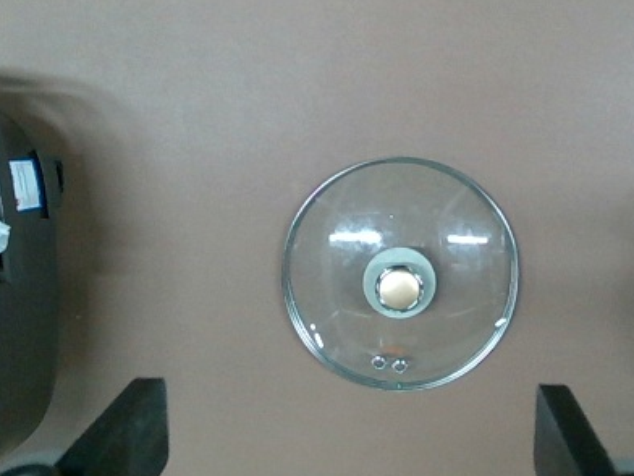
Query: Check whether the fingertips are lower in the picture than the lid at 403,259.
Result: Yes
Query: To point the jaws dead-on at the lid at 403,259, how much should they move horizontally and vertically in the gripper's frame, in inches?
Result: Right: 0.8 in, then down: 2.0 in
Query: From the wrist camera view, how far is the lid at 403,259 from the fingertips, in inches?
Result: Approx. 17.1 in
